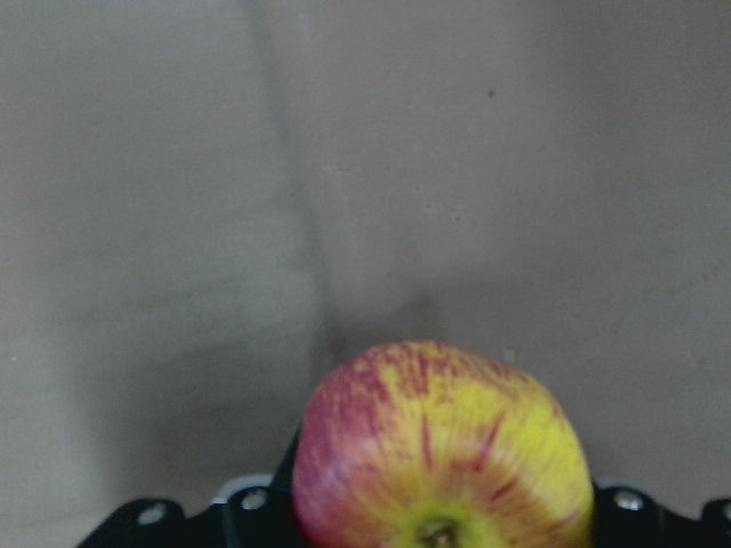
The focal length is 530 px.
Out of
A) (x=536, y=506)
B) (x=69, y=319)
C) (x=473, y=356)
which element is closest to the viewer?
(x=536, y=506)

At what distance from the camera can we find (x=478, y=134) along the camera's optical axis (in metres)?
0.15

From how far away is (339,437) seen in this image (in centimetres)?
10.7

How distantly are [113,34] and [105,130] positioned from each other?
0.03 m

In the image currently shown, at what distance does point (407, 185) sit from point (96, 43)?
0.330ft

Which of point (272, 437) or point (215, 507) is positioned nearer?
point (215, 507)

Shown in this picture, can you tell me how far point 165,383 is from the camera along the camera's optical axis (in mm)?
172

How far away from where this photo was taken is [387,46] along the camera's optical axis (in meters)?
0.15

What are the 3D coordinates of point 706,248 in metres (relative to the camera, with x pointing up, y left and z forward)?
(0.008, -0.098, 0.157)

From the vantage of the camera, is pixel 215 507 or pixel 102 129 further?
pixel 102 129

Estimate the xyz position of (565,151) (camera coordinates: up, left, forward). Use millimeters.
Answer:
(36, -55, 155)

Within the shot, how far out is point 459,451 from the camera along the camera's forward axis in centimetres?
10.2

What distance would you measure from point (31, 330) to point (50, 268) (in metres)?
0.02

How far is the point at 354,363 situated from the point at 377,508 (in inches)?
1.29

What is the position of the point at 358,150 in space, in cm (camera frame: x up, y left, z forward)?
(3.7, 0.5, 15.8)

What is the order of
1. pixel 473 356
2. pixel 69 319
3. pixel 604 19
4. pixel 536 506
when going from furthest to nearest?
pixel 69 319, pixel 604 19, pixel 473 356, pixel 536 506

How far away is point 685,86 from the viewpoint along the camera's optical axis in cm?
15.0

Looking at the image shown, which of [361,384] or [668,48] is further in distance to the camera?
[668,48]

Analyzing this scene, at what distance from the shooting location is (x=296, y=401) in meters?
0.17

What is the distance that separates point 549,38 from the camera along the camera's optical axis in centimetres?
15.0

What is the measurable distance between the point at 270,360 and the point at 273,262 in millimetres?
32

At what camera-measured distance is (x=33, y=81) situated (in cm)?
15.9
